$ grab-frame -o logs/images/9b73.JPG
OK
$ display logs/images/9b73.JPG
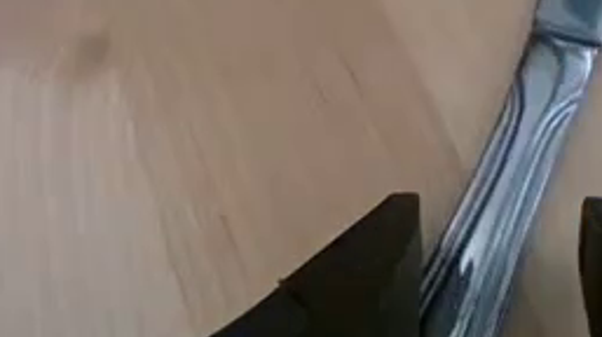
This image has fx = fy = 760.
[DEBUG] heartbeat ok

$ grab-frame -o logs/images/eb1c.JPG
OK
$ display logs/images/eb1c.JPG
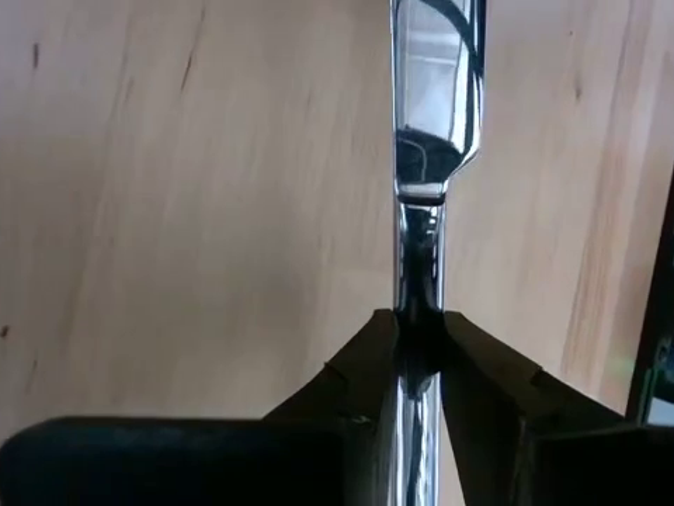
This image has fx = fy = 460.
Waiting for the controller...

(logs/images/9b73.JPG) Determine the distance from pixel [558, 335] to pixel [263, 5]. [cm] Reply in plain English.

About 7.3 centimetres apart.

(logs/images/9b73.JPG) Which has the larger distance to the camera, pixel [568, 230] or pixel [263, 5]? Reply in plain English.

Farther: pixel [263, 5]

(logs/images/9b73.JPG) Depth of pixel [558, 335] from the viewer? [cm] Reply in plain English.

Close to 10.5 centimetres.

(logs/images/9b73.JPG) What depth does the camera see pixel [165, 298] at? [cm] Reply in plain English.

The camera is 11.6 centimetres from pixel [165, 298].

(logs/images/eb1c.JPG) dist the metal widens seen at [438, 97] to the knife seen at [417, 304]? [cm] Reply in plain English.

Roughly 4.2 centimetres.

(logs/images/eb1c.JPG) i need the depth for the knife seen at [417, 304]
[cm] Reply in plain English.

9.6 centimetres.

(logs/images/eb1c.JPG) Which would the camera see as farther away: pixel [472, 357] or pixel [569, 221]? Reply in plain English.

Pixel [569, 221], by depth.

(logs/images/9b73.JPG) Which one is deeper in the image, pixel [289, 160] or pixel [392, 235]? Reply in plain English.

The more distant is pixel [289, 160].

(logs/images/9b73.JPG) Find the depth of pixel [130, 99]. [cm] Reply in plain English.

Looks like 12.9 centimetres.

